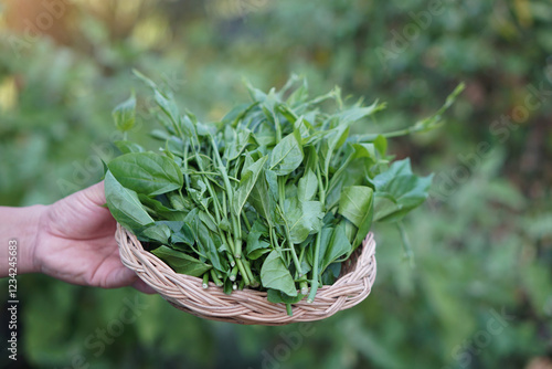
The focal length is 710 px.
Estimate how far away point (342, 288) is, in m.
0.618
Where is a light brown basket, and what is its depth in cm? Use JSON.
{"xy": [250, 299], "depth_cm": 61.6}
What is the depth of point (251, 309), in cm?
62.0
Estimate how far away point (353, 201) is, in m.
0.648
